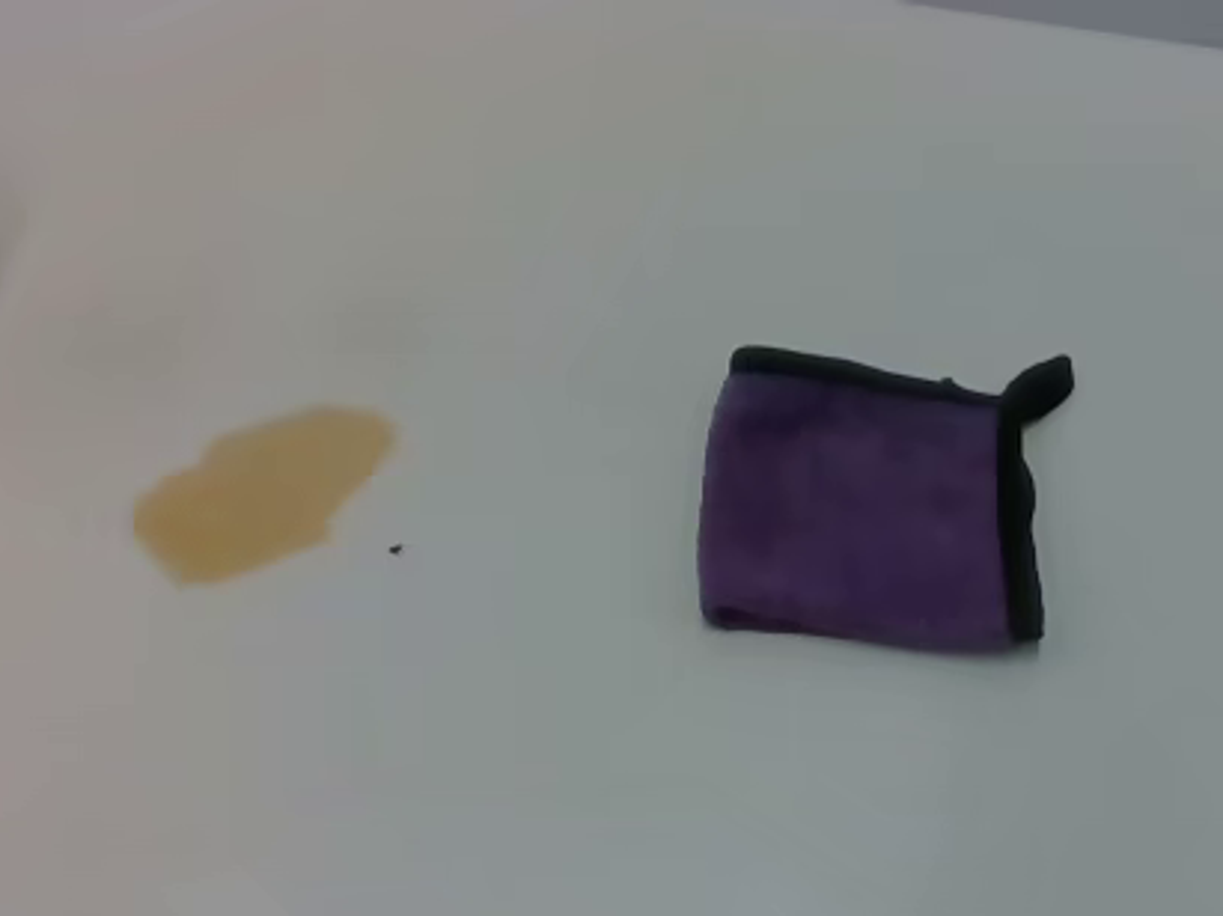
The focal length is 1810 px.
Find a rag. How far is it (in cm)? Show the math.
Position in the image: (867, 504)
Edges: (703, 478), (1035, 508)
Apparent size = √((1035 - 703)² + (508 - 478)²) = 333 px
Real size ≈ 11.2 cm
Distance = focal length × real size / apparent size = 1810 × 11.2 / 333 = 60.9 cm
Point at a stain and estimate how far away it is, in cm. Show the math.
Position in the image: (260, 492)
Edges: (145, 547), (396, 433)
Apparent size = √((396 - 145)² + (547 - 433)²) = 276 px
Real size ≈ 9.0 cm
Distance = focal length × real size / apparent size = 1810 × 9.0 / 276 = 59.0 cm
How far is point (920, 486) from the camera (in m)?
0.613
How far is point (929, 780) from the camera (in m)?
0.562
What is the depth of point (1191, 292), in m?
0.694
